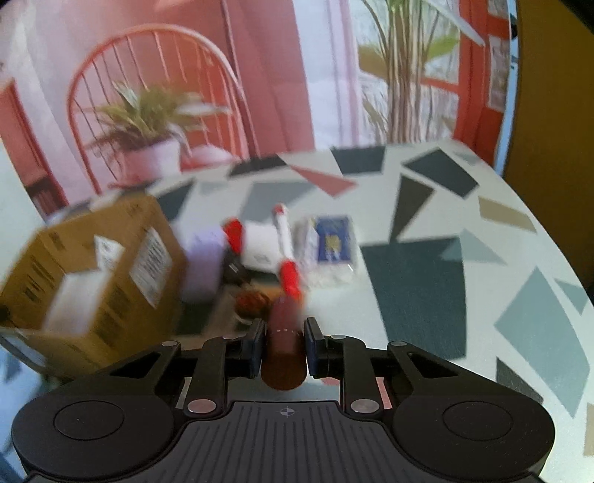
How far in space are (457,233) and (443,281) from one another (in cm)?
8.2

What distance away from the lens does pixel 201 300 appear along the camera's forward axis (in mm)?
266

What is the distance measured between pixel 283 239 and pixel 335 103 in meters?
0.313

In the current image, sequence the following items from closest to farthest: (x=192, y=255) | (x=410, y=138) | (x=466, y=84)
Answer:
(x=192, y=255) < (x=466, y=84) < (x=410, y=138)

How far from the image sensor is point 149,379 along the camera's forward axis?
0.063 meters

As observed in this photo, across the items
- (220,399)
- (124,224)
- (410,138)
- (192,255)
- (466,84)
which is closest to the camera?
(220,399)

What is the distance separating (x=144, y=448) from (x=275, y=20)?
50.9cm

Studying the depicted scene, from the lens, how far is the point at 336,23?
0.323m

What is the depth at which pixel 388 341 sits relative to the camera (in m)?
0.208

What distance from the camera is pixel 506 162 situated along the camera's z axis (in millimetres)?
408

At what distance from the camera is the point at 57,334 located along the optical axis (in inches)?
5.26

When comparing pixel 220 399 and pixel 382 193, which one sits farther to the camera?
pixel 382 193

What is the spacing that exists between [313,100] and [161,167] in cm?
34.3

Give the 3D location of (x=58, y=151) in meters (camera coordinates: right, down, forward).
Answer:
(-0.569, -0.274, 0.491)

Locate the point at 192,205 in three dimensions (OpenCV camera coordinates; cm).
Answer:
(-14.5, -8.7, 42.3)

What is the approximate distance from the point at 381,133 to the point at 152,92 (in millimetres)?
448

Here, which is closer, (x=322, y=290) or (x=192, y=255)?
(x=322, y=290)

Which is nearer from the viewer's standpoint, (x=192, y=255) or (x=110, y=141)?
(x=192, y=255)

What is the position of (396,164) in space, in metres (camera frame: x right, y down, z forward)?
(0.186, -0.158, 0.415)

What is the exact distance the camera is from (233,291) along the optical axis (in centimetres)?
27.3

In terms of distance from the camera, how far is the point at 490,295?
212mm

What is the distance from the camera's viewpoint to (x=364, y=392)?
62 mm

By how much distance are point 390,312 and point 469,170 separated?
31.8 centimetres
